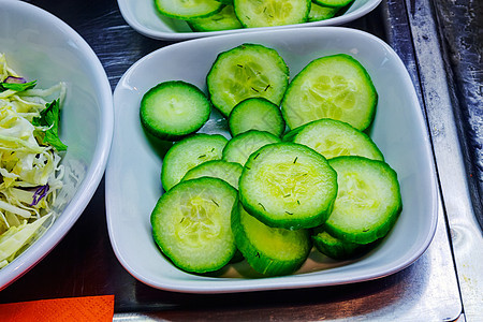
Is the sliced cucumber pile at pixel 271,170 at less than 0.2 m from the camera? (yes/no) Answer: No
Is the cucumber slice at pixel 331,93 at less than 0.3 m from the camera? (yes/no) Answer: No
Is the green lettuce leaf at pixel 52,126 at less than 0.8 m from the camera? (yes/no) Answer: Yes
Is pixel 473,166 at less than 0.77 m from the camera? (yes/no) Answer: Yes
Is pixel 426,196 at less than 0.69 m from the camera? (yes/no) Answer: Yes
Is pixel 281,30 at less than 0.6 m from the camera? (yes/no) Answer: Yes
